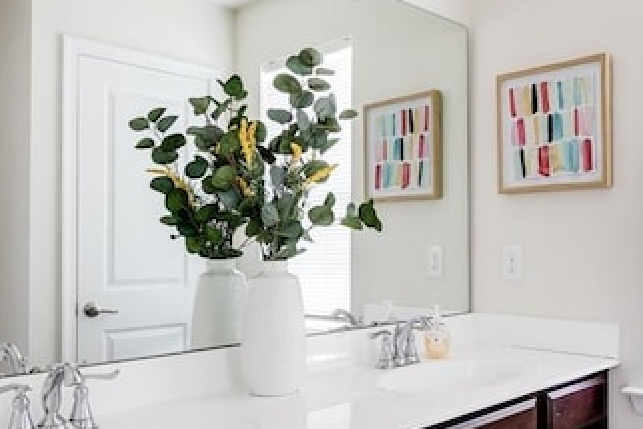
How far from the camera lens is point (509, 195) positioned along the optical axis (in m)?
2.07

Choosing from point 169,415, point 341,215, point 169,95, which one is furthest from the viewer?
point 341,215

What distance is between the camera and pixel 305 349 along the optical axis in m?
1.54

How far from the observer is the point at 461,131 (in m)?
2.19

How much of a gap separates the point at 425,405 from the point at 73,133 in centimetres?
93

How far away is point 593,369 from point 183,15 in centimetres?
139

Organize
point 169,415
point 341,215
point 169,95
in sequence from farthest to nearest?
point 341,215
point 169,95
point 169,415

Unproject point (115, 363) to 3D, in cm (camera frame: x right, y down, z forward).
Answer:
(-41, 31, 144)

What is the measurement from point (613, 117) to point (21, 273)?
5.09ft

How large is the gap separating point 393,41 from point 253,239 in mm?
842

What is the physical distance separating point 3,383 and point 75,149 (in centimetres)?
48

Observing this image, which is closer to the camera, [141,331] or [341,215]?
[141,331]

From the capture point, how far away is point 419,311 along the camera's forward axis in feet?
6.75

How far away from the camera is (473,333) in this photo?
84.8 inches

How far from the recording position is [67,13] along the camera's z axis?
58.4 inches

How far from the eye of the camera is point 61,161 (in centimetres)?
146

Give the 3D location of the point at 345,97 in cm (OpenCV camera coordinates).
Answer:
(8, -34, 195)

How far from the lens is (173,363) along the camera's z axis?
1508mm

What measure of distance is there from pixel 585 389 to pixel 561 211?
55cm

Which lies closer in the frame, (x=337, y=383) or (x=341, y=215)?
(x=337, y=383)

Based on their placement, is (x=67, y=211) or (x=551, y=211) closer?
(x=67, y=211)

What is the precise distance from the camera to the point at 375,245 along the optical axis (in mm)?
1973

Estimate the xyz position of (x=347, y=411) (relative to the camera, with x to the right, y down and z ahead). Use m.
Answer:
(0.06, 0.40, 1.34)
